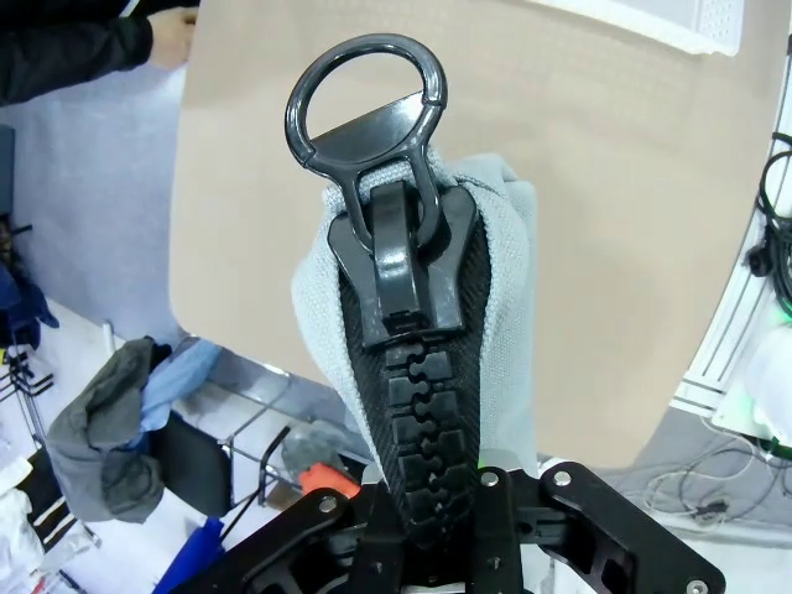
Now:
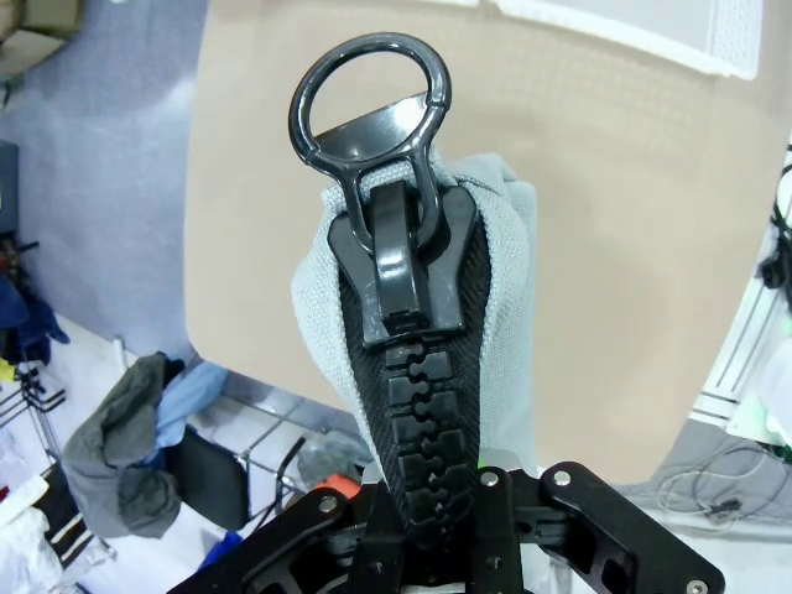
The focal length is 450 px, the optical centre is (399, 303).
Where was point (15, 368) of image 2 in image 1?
[4, 351]
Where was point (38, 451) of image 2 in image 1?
[25, 436]
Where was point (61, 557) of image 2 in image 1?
[43, 540]
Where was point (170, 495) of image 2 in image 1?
[153, 480]
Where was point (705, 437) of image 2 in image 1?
[693, 436]
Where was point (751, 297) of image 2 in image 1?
[739, 284]
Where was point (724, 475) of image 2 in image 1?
[711, 476]
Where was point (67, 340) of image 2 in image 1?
[57, 325]
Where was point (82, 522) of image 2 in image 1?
[65, 506]
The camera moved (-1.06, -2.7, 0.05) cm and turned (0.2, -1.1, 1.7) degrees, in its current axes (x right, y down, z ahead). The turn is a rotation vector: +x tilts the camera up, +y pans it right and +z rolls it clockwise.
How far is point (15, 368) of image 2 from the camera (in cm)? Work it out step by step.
In image 1: (4, 351)
Lens distortion: too large to triangulate
Estimated depth ≈ 220.8 cm
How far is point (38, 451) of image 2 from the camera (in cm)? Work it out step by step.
In image 1: (25, 436)
Lens distortion: too large to triangulate
Estimated depth ≈ 280.5 cm
